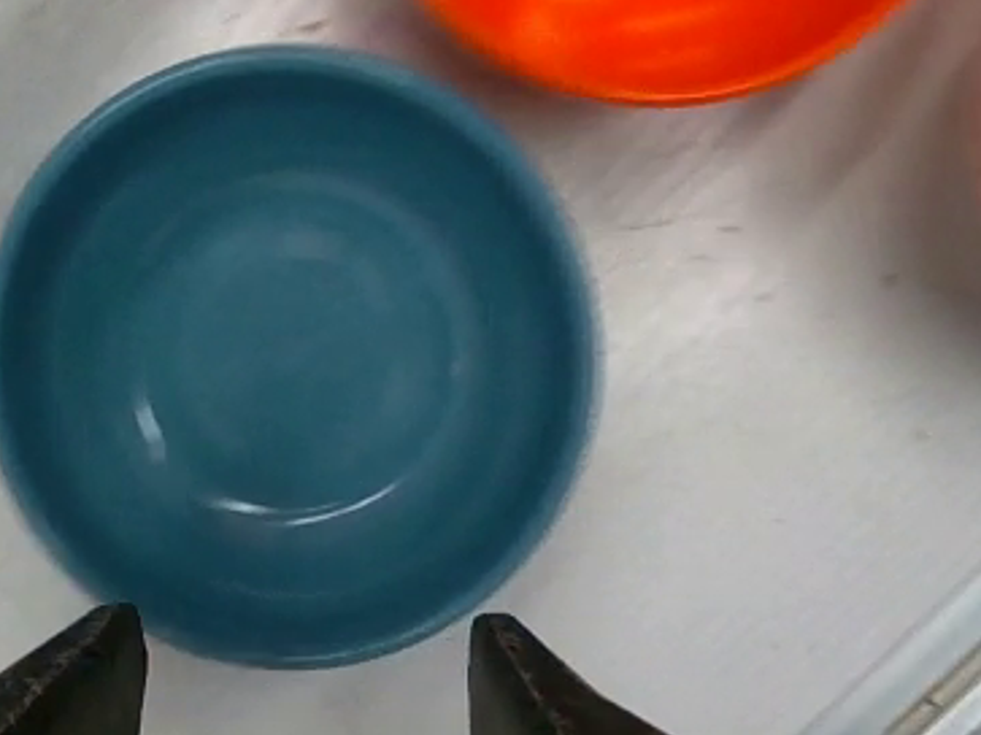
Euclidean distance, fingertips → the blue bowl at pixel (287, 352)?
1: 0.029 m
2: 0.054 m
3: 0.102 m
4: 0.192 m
3: 0.102 m
